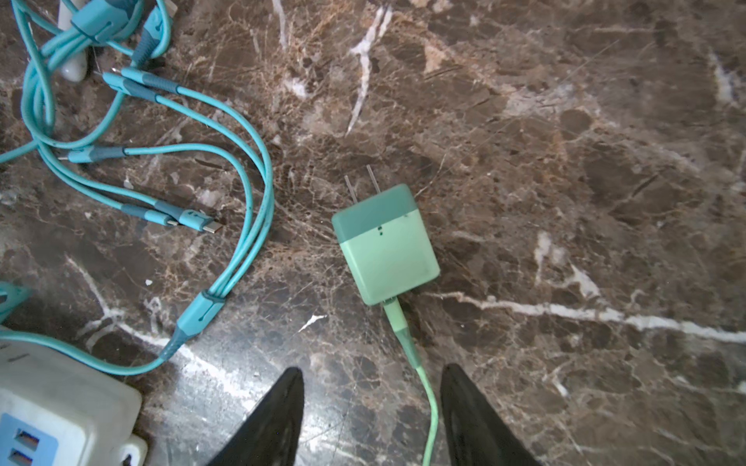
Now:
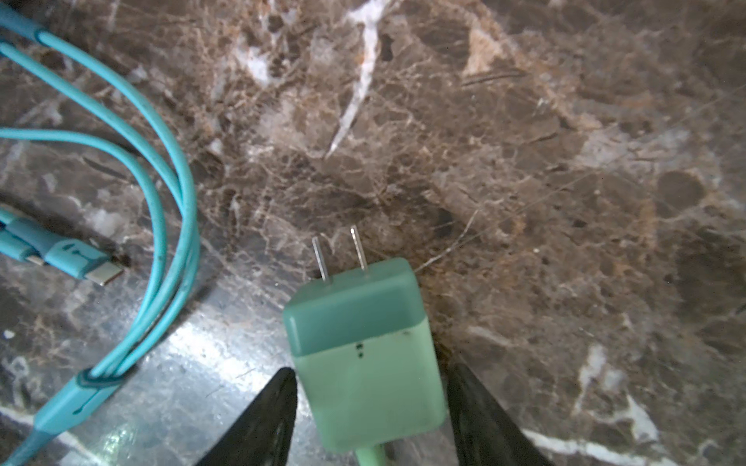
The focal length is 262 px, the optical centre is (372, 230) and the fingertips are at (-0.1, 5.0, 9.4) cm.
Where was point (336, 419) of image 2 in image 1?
[370, 276]
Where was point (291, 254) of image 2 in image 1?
[329, 200]
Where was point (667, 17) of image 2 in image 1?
[543, 20]
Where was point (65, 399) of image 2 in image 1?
[195, 307]
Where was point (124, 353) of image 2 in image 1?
[229, 276]
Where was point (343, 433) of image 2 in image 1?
[375, 286]
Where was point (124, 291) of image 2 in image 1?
[223, 241]
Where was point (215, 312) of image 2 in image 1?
[283, 246]
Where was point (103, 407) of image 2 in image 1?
[211, 325]
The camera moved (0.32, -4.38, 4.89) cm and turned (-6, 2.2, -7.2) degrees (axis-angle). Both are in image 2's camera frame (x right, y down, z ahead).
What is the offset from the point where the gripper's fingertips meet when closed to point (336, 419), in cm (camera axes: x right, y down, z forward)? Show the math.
Match in image 1: (370, 276)
Lens distortion: small
With the camera's turn undone = (370, 276) rotated by (6, -2.2, 7.2) degrees = (356, 247)
Parallax in y = 247 − 419 = -172 px
Pixels from centre = 247 − 230 = 17 px
Depth = (focal length × move down − pixels from centre × move ahead) ÷ parallax = (262 × (-4.38) − 17 × 4.89) ÷ (-172) = (-1147.56 − 83.13) ÷ (-172) = -1230.69 ÷ (-172) = 7.2 cm
Right of the camera ≈ -1.0 cm
Down from the camera ≈ 4.8 cm
From the fingertips = (right, down, depth) − fingertips = (-1.0, 4.8, 7.2) − (-0.1, 5.0, 9.4) = (-0.9, -0.2, -2.2) cm
Between the fingers? maybe
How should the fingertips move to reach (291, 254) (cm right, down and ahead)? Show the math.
Match in image 1: (329, 200)
Lens distortion: small
With the camera's turn undone = (329, 200) rotated by (6, -2.2, 7.2) degrees = (324, 166)
Parallax in y = 166 − 254 = -88 px
Pixels from centre = 166 − 230 = -64 px
Depth = (focal length × move down − pixels from centre × move ahead) ÷ parallax = (262 × (-4.38) − (-64) × 4.89) ÷ (-88) = (-1147.56 − (-312.96)) ÷ (-88) = -834.6 ÷ (-88) = 9.5 cm
Right of the camera = (x − centre x) × depth ÷ focal length = (291 − 372) × 9.5 ÷ 262 = -2.9 cm
Down from the camera = (y − centre y) × depth ÷ focal length = (254 − 230) × 9.5 ÷ 262 = 0.9 cm
From the fingertips = (right, down, depth) − fingertips = (-2.9, 0.9, 9.5) − (-0.1, 5.0, 9.4) = (-2.8, -4.1, 0.1) cm
Between the fingers? no
